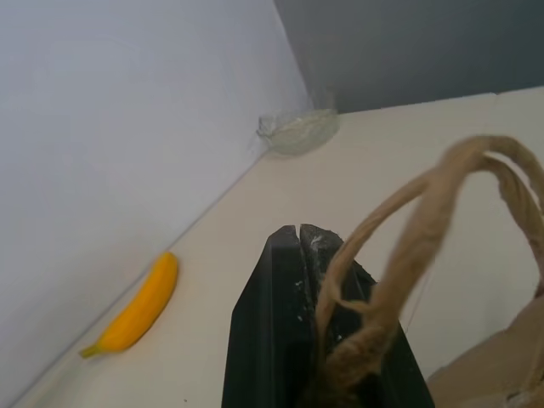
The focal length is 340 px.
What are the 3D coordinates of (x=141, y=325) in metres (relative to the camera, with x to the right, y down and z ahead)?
(-0.172, 0.155, 0.437)

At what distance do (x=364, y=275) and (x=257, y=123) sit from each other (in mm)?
765

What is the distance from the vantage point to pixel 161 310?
47.7cm

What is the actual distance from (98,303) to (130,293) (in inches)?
2.06

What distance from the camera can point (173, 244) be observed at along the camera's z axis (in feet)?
2.109

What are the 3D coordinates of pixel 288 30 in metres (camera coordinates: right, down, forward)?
(0.034, -0.441, 0.855)

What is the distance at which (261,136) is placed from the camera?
2.549ft

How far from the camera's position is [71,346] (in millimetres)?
520

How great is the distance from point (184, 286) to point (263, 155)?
0.398 m

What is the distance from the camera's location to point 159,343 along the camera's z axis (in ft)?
1.417

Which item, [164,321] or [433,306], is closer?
[433,306]

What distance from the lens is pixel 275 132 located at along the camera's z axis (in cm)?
78.7

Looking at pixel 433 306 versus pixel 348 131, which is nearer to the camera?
pixel 433 306

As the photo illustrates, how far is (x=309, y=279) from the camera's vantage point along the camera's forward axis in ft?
0.230

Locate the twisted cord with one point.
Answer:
(399, 255)

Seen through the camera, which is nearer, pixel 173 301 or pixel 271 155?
pixel 173 301

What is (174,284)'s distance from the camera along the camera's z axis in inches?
20.24

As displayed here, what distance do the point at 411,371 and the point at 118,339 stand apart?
0.440m
